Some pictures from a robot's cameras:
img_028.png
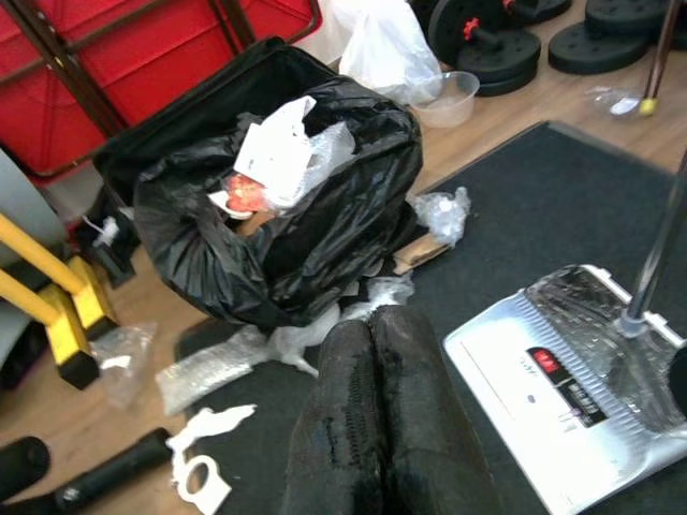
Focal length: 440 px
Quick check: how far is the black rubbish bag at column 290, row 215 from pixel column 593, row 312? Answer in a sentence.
As the crow flies, the black rubbish bag at column 290, row 215 to pixel column 593, row 312 is 46.4 cm.
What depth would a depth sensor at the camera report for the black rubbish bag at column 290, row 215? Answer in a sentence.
Along the camera's viewing axis, the black rubbish bag at column 290, row 215 is 71.2 cm out.
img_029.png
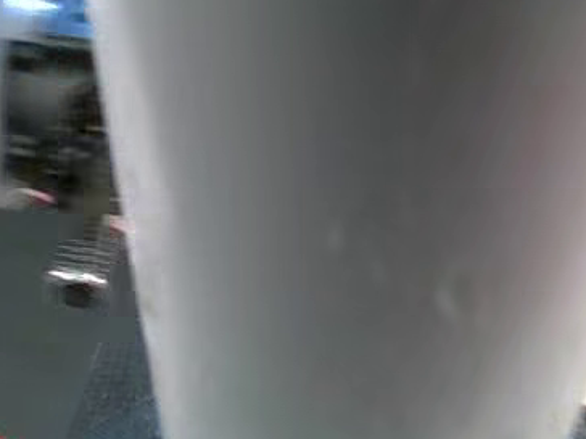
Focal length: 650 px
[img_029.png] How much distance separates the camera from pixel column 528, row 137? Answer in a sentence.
Along the camera's viewing axis, pixel column 528, row 137 is 6.8 cm out.
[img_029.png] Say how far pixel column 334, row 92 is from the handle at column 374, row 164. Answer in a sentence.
Taking depth into account, pixel column 334, row 92 and the handle at column 374, row 164 are 0.8 cm apart.
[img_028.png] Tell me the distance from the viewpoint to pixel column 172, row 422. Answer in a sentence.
Relative to the camera, pixel column 172, row 422 sits at a depth of 76.2 cm.
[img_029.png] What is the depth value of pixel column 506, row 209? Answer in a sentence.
Pixel column 506, row 209 sits 7.1 cm from the camera.
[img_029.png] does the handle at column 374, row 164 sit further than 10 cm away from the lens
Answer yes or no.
no
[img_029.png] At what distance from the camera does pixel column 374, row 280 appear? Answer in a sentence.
Pixel column 374, row 280 has a depth from the camera of 7.1 cm.
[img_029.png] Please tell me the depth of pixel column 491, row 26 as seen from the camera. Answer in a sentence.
From where the picture was taken, pixel column 491, row 26 is about 6.2 cm away.
